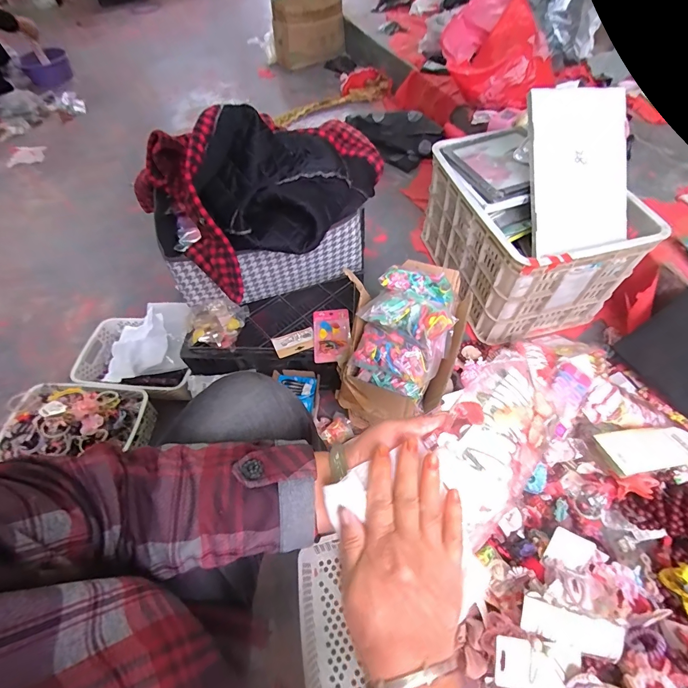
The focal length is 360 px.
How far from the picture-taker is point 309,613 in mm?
651

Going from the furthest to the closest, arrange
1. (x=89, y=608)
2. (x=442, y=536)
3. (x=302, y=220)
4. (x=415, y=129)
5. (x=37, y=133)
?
(x=37, y=133), (x=415, y=129), (x=302, y=220), (x=442, y=536), (x=89, y=608)

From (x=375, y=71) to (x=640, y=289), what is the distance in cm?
153.4

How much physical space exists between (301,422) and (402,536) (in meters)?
0.184

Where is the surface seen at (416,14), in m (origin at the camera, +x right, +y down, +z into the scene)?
(0.387, -1.752, 1.908)

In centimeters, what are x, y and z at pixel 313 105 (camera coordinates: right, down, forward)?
(-14.2, -112.2, 169.1)

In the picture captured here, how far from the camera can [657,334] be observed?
84.3cm

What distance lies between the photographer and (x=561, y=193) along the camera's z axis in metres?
0.791

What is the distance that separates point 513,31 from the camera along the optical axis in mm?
1146

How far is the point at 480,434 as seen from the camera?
327 millimetres

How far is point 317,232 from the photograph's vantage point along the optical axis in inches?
24.71

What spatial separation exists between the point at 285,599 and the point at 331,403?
0.410m

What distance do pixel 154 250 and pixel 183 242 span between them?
50.6 centimetres

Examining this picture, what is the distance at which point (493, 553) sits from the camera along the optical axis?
2.242 ft

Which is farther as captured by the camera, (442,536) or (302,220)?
(302,220)

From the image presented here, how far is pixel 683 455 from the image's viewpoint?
0.709 m

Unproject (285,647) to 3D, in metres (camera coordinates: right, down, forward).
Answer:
(-0.111, 0.580, 0.687)

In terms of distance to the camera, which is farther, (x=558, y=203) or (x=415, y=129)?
(x=415, y=129)

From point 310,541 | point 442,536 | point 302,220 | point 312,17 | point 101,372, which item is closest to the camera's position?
point 442,536

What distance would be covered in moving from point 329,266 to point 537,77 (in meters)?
0.991

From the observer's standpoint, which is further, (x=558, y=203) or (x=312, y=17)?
(x=312, y=17)

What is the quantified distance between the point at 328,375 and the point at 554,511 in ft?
1.784

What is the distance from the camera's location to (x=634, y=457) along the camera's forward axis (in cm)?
69.7
